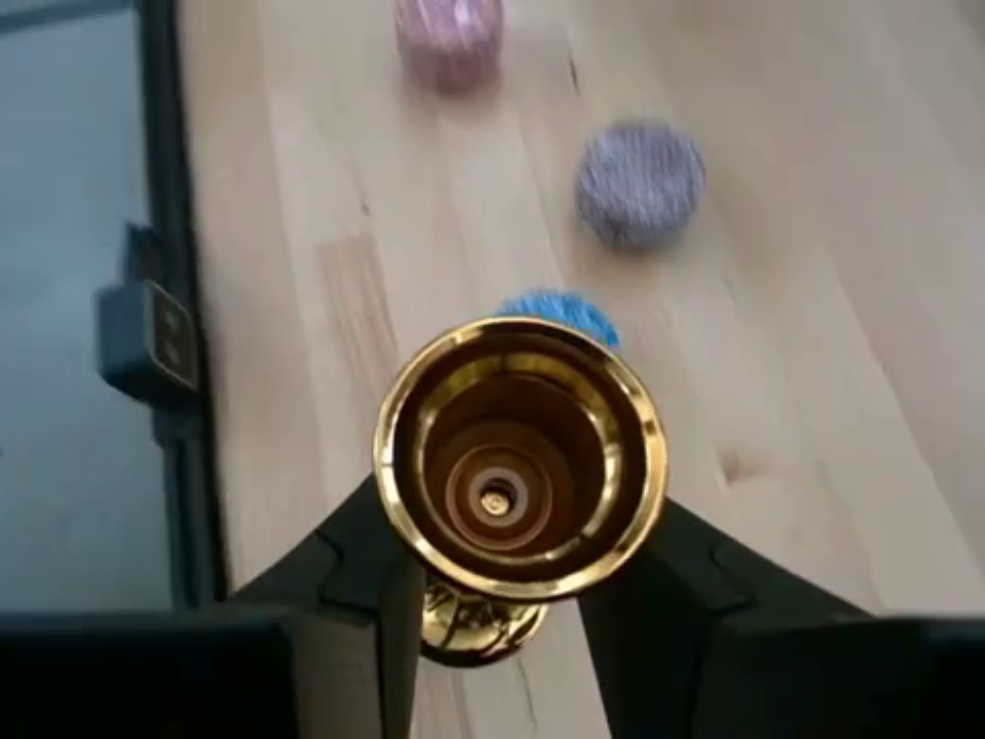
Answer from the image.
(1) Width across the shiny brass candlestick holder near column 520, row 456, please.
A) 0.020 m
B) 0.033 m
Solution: B
